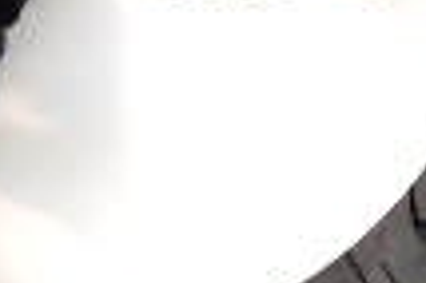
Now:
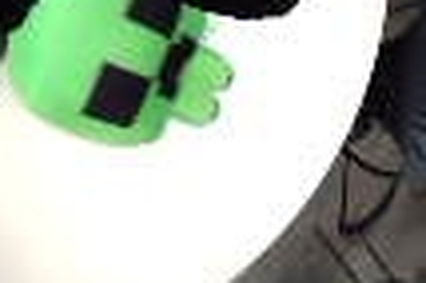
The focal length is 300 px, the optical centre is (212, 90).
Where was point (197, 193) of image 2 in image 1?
[338, 102]
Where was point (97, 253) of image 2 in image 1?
[193, 169]
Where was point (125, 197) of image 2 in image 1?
[252, 84]
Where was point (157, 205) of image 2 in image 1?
[290, 107]
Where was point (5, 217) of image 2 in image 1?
[63, 83]
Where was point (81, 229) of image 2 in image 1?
[179, 123]
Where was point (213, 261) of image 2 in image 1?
[336, 209]
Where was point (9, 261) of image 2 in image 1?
[48, 163]
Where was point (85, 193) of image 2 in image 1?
[199, 65]
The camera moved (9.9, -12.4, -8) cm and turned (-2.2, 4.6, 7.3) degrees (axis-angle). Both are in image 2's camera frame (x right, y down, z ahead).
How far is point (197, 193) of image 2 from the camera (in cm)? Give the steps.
Match in image 1: (338, 102)
Lens distortion: too large to triangulate
Depth by eye ≈ 31.8 cm
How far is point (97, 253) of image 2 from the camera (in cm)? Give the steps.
Match in image 1: (193, 169)
Lens distortion: too large to triangulate
Depth by eye ≈ 28.1 cm
